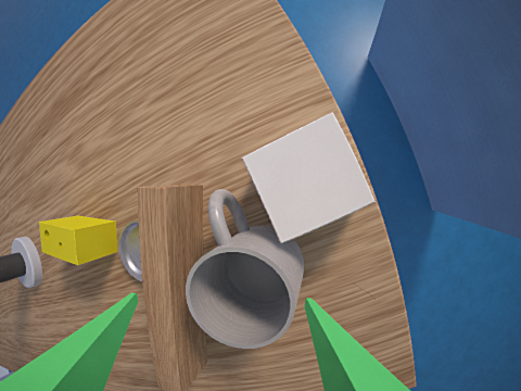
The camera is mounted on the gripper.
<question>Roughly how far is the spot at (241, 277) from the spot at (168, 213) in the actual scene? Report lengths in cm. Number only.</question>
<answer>9.3</answer>
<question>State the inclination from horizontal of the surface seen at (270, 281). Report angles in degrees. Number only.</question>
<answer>0</answer>
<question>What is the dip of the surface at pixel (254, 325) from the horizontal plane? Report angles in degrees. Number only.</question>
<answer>90</answer>
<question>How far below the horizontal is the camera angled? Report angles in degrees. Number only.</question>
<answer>77</answer>
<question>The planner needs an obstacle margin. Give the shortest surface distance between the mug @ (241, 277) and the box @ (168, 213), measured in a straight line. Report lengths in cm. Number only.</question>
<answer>2.1</answer>
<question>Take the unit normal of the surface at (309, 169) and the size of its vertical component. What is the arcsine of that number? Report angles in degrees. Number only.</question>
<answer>90</answer>
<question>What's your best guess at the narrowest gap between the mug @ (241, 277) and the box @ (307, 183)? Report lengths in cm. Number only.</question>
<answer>0.5</answer>
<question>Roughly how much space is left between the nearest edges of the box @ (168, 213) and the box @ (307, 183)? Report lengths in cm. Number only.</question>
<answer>5.7</answer>
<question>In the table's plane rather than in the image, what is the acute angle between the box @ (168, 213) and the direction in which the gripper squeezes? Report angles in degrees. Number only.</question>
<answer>90</answer>
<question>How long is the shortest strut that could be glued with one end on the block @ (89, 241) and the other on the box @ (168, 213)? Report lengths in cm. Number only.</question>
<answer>8.4</answer>
